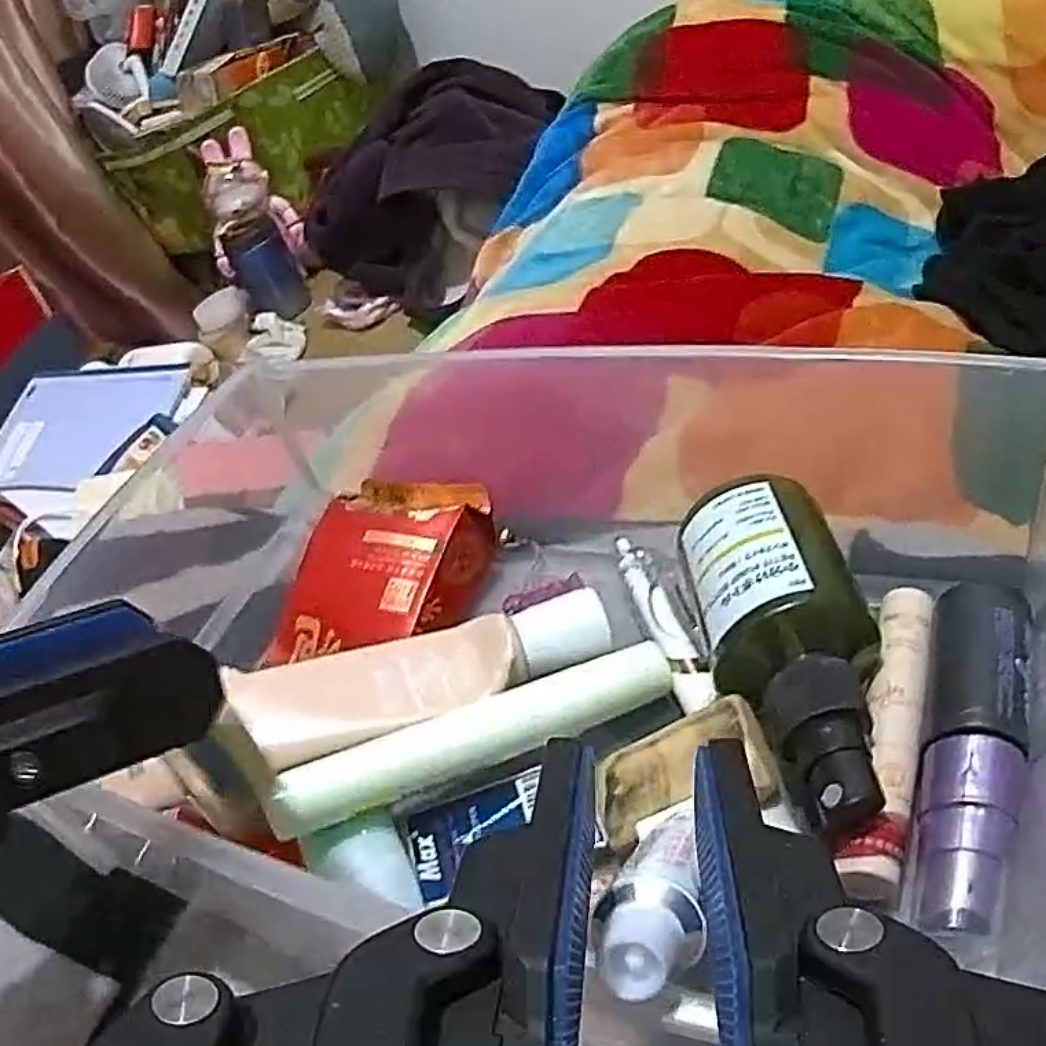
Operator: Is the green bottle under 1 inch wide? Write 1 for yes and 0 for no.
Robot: 0
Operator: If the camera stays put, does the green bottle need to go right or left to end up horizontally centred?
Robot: left
